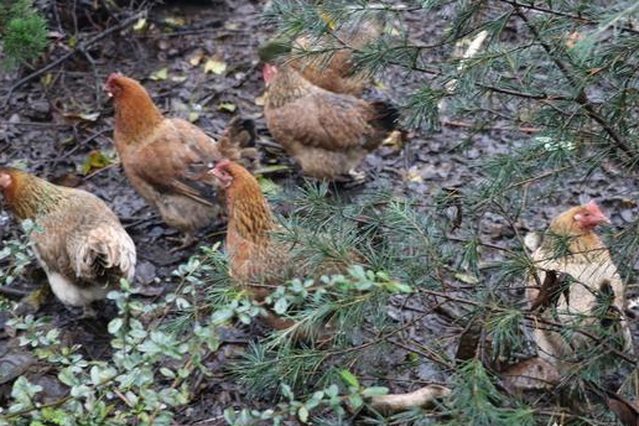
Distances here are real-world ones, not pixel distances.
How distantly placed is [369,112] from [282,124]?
59 centimetres

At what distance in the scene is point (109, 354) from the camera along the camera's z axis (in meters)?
3.87

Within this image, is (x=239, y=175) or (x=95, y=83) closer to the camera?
(x=239, y=175)

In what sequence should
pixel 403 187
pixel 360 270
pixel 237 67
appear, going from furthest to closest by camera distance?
pixel 237 67 → pixel 403 187 → pixel 360 270

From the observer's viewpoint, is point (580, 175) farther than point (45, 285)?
No

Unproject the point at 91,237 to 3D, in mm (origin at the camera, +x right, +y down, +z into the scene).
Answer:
(-1204, 127, 3871)

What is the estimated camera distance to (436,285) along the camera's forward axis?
110 inches

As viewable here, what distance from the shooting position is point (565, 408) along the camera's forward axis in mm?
2413

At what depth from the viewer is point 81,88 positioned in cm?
589

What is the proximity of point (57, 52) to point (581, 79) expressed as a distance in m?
4.88

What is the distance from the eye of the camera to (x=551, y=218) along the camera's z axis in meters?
4.82

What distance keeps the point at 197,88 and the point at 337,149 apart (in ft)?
5.38

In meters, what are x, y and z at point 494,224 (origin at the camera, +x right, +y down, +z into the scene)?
(1.12, 0.07, 4.75)

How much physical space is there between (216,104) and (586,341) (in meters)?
3.87

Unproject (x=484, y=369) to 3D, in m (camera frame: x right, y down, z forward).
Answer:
(0.53, 0.50, 2.39)

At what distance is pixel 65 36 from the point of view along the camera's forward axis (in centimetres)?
606

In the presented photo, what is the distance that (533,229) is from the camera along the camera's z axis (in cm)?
470

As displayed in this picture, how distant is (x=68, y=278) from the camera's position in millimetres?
3918

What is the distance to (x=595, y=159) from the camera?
8.15 feet

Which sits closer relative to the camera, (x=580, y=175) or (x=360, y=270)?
(x=360, y=270)

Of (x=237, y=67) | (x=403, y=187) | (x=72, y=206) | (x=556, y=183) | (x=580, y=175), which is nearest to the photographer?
(x=556, y=183)

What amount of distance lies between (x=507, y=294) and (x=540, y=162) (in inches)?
26.8

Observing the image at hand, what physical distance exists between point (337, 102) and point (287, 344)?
9.22ft
